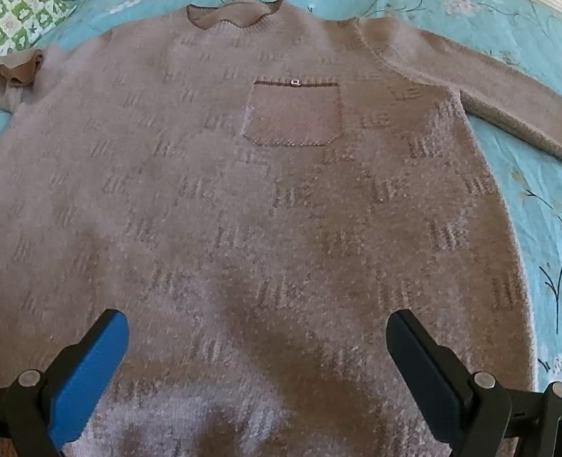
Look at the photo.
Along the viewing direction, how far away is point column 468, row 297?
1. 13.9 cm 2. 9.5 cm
1
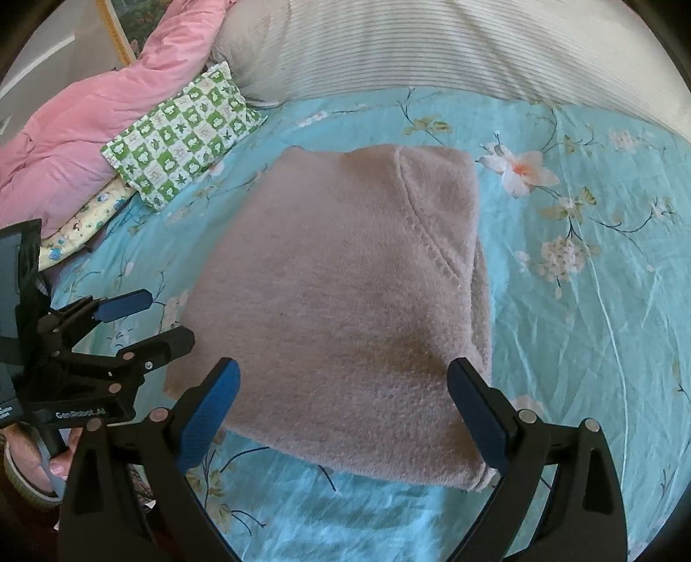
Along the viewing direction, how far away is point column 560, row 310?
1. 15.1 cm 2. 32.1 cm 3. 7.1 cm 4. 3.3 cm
1
